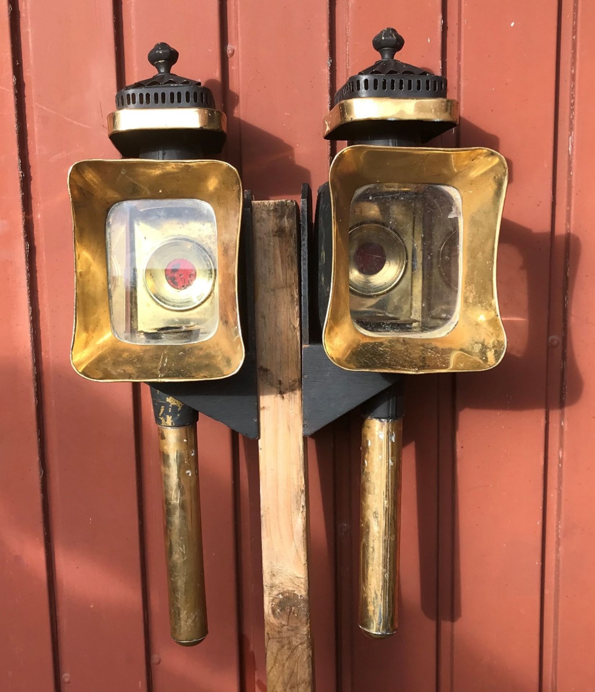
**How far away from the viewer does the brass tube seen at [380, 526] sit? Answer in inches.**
27.8

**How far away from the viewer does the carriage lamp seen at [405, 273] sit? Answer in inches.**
27.6

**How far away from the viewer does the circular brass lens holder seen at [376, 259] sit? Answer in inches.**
27.5

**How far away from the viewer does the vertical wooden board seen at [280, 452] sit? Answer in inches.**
28.1

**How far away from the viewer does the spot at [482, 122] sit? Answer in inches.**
30.4

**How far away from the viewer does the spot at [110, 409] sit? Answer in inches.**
31.7

